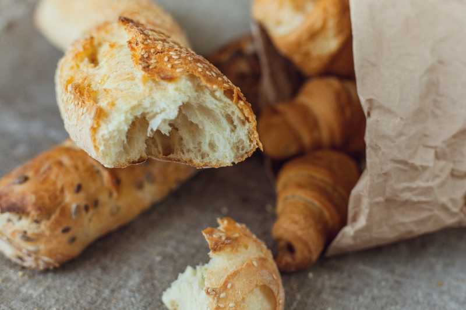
How wide does the baked bread loaf at <150, 100> measure?
=> 6.4 cm
How far back from the lens is the baked bread loaf at <150, 100>?
=> 34.2 cm
I'd like the distance from the camera to the croissant at <311, 206>.
=> 42.1 cm
